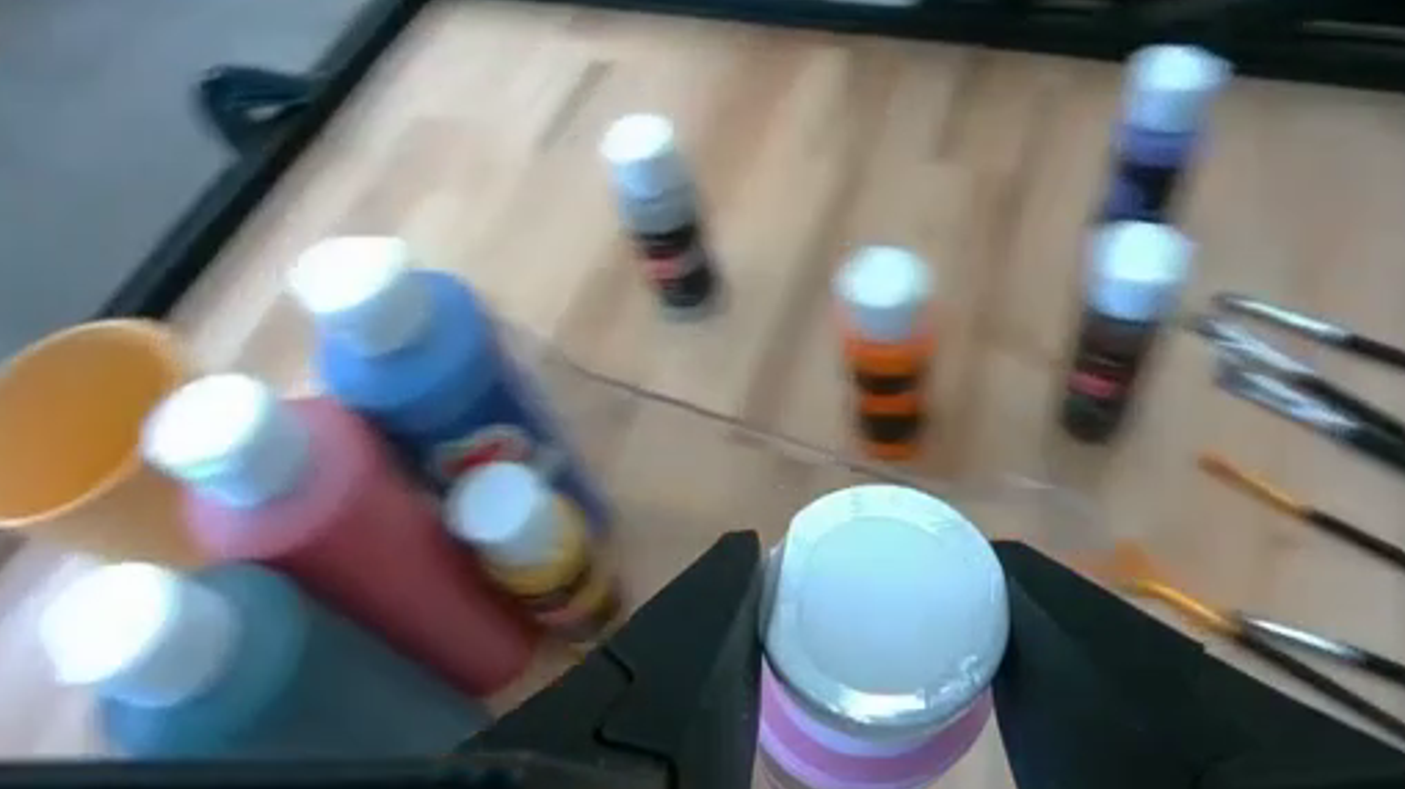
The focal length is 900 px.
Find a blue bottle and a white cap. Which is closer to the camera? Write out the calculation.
Blue bottle: at (418, 368), depth ≈ 24.8 cm
White cap: at (136, 630), depth ≈ 18.7 cm
Compare the depths: 18.7 < 24.8
Closer: white cap
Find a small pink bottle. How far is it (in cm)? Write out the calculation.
Location: (302, 503)
Edge pixels: (312, 590), (386, 452)
Size in the image = sqrt((386 - 312)^2 + (590 - 452)^2) = 157 px
Physical size ≈ 4.1 cm
Depth = focal length * physical size / size in the image = 900 * 4.1 / 157 = 23.5 cm
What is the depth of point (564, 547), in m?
0.283
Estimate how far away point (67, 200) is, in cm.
190.2
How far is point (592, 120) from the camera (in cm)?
51.2
